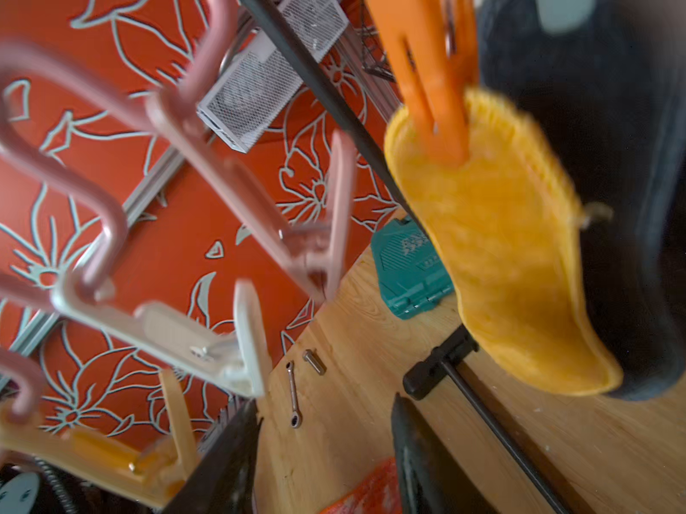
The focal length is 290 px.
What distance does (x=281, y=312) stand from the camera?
2.329 feet

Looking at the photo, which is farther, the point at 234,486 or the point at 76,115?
the point at 76,115

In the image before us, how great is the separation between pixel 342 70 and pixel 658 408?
2.145 ft

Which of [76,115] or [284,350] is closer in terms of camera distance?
[76,115]

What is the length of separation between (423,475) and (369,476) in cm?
40.2

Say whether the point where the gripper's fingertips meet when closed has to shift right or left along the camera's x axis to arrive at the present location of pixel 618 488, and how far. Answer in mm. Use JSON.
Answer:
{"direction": "right", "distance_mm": 241}

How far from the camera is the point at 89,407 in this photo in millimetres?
575

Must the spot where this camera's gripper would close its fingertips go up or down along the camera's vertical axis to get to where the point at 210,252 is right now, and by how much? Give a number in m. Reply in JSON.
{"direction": "up", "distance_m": 0.058}

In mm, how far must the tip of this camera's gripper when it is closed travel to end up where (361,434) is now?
403

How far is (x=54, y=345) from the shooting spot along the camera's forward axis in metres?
0.514

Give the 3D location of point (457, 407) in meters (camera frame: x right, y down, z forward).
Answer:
(0.144, 0.179, 0.381)

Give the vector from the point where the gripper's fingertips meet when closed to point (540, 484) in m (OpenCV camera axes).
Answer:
(0.188, 0.148, 0.189)

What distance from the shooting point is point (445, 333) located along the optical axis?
1.462 feet

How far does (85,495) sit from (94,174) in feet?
1.518

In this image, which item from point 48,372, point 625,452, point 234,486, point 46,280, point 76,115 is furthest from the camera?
point 48,372

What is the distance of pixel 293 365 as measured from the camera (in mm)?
632

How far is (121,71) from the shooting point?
44.4 cm

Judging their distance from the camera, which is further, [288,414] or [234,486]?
[288,414]

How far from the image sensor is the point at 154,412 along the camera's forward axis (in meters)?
0.640

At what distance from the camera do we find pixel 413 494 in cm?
8.1

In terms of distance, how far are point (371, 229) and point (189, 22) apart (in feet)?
1.749

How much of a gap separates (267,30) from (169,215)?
1.475ft

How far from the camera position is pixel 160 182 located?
49.7cm

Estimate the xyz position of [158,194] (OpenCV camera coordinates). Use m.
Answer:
(-0.348, -0.110, 0.519)

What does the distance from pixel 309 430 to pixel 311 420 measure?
0.050 ft

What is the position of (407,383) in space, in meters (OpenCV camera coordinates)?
(0.088, 0.165, 0.414)

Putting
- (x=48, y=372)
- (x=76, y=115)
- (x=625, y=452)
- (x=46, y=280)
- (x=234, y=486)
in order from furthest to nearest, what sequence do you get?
(x=48, y=372)
(x=46, y=280)
(x=76, y=115)
(x=625, y=452)
(x=234, y=486)
